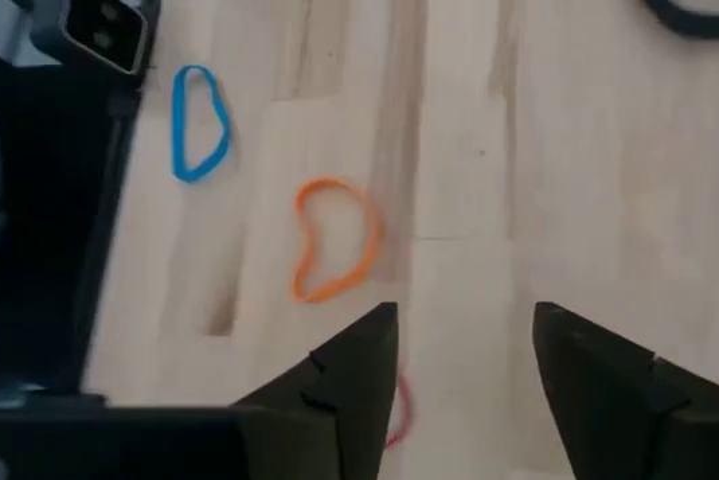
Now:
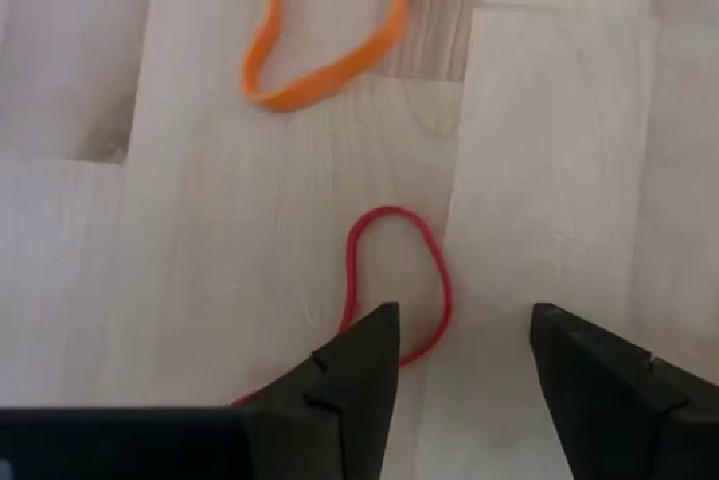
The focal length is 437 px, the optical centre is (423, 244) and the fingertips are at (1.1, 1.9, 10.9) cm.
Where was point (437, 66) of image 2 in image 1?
[395, 274]
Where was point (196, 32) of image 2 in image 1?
[268, 262]
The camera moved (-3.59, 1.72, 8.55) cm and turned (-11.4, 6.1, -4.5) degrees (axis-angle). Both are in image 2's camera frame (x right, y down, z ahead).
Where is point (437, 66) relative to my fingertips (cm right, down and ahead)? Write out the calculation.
Match in image 1: (395, 274)
Lens distortion: small
Without the rotation = (395, 274) rotated by (11.4, -6.1, 4.5) degrees = (348, 182)
Disparity in y = 182 - 66 = 116 px
Pixels from centre = 182 - 244 = -62 px
Depth = (focal length * move down - pixels from centre * move ahead) / disparity = (437 * 1.72 - (-62) * 8.55) / 116 = (751.64 - (-530.1)) / 116 = 1281.74 / 116 = 11.0 cm
Right of the camera = (x - centre x) * depth / focal length = (437 - 423) * 11.0 / 437 = 0.4 cm
Down from the camera = (y - centre y) * depth / focal length = (66 - 244) * 11.0 / 437 = -4.5 cm
From the fingertips = (right, down, depth) - fingertips = (0.4, -4.5, 11.0) - (1.1, 1.9, 10.9) = (-0.7, -6.4, 0.1) cm
Would the fingertips close on that exact spot? no
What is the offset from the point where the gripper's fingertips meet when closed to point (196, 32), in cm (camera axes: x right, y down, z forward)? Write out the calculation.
Match in image 1: (268, 262)
Lens distortion: small
Without the rotation = (268, 262) rotated by (11.4, -6.1, 4.5) degrees = (213, 158)
Disparity in y = 158 - 32 = 126 px
Pixels from centre = 158 - 244 = -86 px
Depth = (focal length * move down - pixels from centre * move ahead) / disparity = (437 * 1.72 - (-86) * 8.55) / 126 = (751.64 - (-735.3)) / 126 = 1486.94 / 126 = 11.8 cm
Right of the camera = (x - centre x) * depth / focal length = (196 - 423) * 11.8 / 437 = -6.1 cm
Down from the camera = (y - centre y) * depth / focal length = (32 - 244) * 11.8 / 437 = -5.7 cm
From the fingertips = (right, down, depth) - fingertips = (-6.1, -5.7, 11.8) - (1.1, 1.9, 10.9) = (-7.2, -7.6, 0.9) cm
Would the fingertips close on that exact spot? no
